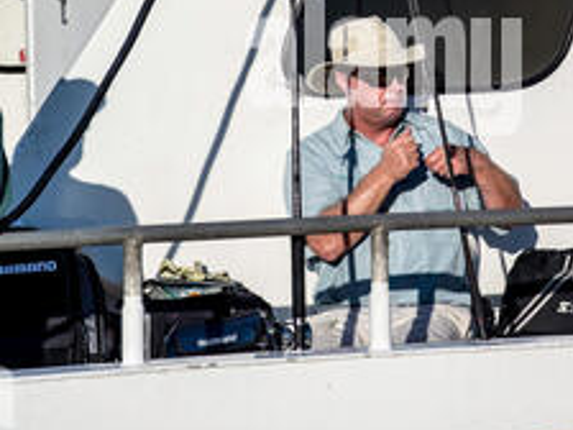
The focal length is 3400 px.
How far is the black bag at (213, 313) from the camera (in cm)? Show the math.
Edges: (147, 323), (280, 321)
Physical size ≈ 36.5 cm
Apparent size = √((280 − 147)² + (323 − 321)²) = 133 px
Depth = focal length × physical size ÷ apparent size = 3400 × 36.5 ÷ 133 = 933.1 cm
